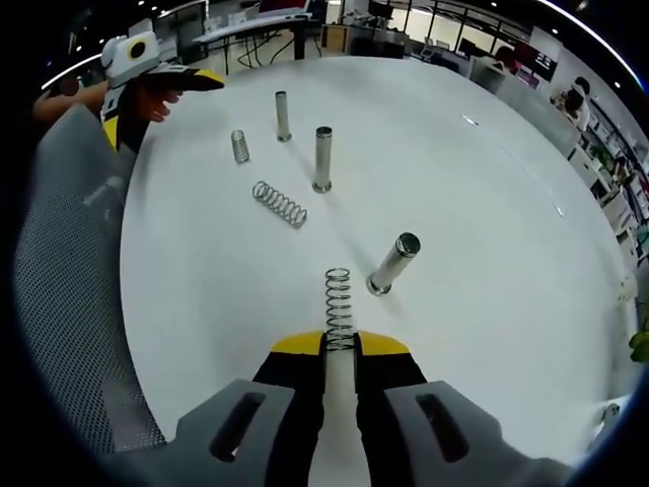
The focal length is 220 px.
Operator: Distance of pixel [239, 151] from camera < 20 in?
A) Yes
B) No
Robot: A
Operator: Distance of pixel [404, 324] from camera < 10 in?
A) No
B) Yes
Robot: B
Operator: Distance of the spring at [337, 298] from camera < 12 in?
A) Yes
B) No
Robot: A
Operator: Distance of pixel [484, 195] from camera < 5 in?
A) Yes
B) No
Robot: B
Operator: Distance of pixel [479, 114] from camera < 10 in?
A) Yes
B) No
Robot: B
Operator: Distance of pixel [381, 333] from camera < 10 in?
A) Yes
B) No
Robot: A
